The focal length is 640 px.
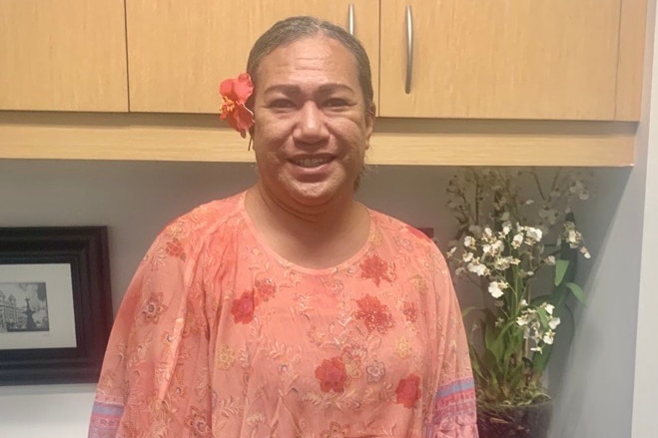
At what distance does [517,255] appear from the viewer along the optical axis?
1332mm

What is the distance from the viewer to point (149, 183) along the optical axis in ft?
4.57

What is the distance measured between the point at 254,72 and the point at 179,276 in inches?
12.2

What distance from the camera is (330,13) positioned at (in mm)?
1057

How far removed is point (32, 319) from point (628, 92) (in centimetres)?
127

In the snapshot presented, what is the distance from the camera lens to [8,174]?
1355 mm

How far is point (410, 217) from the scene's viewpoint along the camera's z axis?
57.4 inches

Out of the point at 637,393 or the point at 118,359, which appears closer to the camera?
the point at 118,359

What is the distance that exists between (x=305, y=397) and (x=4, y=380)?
0.84 meters

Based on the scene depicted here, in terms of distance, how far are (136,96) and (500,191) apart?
77cm

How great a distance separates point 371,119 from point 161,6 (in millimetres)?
391

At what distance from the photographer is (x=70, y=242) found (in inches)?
53.3

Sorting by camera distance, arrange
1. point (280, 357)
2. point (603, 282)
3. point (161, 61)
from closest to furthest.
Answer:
point (280, 357) < point (161, 61) < point (603, 282)

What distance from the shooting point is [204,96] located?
1060 mm

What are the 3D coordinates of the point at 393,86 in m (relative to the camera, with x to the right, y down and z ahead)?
(0.11, -0.22, 1.08)

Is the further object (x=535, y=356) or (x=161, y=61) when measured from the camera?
(x=535, y=356)

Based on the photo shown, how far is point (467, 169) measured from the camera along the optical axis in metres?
1.39

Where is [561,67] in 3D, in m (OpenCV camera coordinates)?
(0.40, -0.26, 1.10)

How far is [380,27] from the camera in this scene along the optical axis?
1.06 m

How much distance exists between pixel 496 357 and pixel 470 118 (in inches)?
21.1

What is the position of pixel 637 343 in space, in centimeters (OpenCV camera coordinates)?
(56, 23, 116)

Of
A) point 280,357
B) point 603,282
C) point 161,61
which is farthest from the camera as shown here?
point 603,282

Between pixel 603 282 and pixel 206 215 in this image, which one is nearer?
pixel 206 215
